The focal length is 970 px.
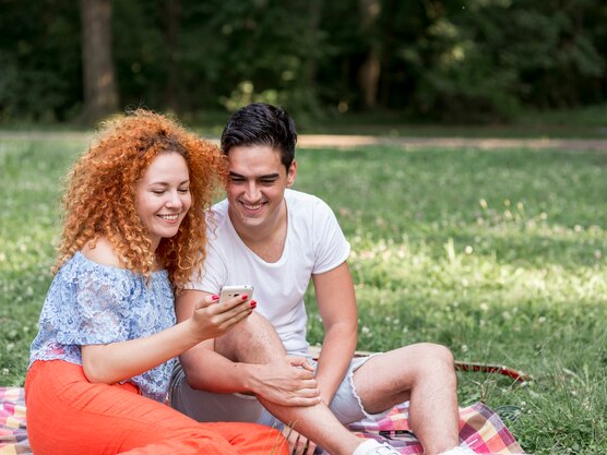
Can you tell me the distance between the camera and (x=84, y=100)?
93.2 feet

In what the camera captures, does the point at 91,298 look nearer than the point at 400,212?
Yes

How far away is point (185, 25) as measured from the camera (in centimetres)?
2976

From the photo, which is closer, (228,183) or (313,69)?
(228,183)

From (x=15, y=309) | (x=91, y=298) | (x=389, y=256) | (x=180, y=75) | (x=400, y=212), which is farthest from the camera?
(x=180, y=75)

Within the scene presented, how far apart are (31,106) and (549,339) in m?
26.5

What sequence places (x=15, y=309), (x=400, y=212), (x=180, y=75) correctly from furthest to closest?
1. (x=180, y=75)
2. (x=400, y=212)
3. (x=15, y=309)

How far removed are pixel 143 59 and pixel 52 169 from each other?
1636 cm

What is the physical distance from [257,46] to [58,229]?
1797cm

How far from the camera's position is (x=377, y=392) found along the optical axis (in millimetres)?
3836

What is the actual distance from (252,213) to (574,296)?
3.19 metres

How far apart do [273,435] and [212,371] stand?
334 mm

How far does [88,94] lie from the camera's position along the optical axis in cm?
2510

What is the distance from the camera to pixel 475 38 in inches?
1094

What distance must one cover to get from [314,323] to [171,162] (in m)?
2.49

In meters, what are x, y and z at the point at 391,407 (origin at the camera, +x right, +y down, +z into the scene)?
(0.35, 0.73, 3.91)

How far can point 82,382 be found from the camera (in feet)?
10.8

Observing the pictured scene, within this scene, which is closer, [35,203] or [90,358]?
[90,358]

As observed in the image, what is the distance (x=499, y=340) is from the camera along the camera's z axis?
551cm

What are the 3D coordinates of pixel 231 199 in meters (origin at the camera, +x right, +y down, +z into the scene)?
(-0.28, -0.11, 3.79)

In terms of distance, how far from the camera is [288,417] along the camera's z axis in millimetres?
3533

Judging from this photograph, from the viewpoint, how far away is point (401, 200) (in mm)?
10625

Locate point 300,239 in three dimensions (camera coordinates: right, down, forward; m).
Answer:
(-0.01, 0.05, 3.95)
